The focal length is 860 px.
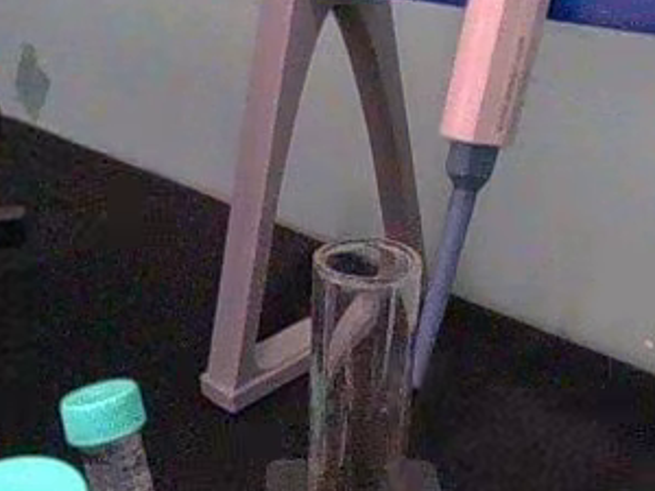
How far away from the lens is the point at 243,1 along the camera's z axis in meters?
0.593

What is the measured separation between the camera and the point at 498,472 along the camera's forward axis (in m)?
0.390

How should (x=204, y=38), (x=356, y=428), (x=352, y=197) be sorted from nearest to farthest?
(x=356, y=428) → (x=352, y=197) → (x=204, y=38)

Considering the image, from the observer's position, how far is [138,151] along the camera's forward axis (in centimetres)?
74.8

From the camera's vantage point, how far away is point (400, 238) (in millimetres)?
520

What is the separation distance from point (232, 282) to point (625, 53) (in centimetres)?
22.2

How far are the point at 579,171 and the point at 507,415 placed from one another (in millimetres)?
134

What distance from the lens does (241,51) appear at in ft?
2.010

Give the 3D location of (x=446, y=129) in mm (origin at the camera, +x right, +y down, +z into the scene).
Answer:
(41, -40, 298)

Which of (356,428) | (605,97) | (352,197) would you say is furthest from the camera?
(352,197)

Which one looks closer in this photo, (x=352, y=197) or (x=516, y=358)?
(x=516, y=358)

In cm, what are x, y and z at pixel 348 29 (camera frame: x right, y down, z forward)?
(1.0, -10.7, 42.3)

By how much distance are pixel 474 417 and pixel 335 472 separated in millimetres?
299

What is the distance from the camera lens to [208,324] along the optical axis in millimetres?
507

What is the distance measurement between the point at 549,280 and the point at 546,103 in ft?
0.336

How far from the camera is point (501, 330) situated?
501mm

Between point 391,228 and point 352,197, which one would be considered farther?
point 352,197

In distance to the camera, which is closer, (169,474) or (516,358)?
(169,474)

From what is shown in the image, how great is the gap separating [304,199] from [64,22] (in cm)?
31.1

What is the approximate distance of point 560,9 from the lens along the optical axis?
298 millimetres

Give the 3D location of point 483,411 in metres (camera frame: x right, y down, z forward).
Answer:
(0.077, 0.082, 0.431)

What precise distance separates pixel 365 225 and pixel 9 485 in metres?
0.404

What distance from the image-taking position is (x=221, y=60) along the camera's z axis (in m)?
0.631
